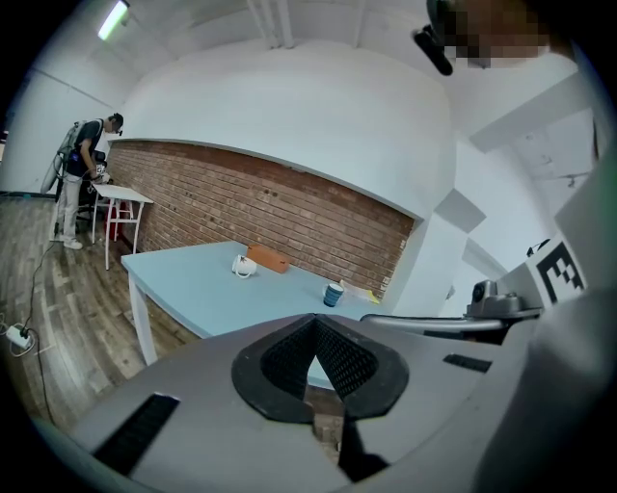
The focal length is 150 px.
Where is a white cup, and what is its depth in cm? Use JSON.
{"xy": [243, 267], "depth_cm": 58.1}
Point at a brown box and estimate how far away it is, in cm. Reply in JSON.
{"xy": [269, 258], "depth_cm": 79.4}
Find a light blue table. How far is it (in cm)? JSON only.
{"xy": [193, 289], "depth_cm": 37.0}
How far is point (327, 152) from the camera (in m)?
0.846
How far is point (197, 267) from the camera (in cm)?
49.2
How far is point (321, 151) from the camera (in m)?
0.847
